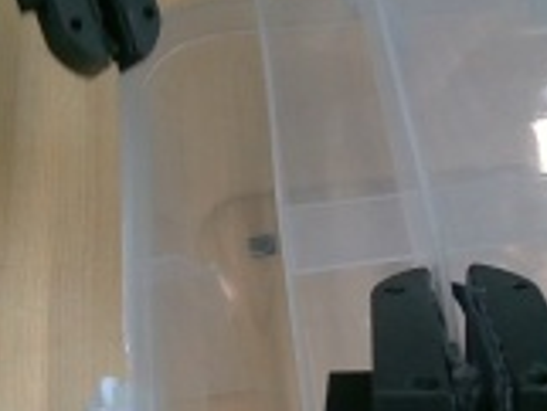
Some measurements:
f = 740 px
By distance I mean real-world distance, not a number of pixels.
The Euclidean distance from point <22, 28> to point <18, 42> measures 1.0 centimetres.
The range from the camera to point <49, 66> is 39.2 centimetres.
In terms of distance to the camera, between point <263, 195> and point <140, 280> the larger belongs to point <263, 195>.
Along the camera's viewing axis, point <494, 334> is 8.8 centimetres out.
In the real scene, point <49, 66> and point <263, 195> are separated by 13.3 centimetres, point to point.
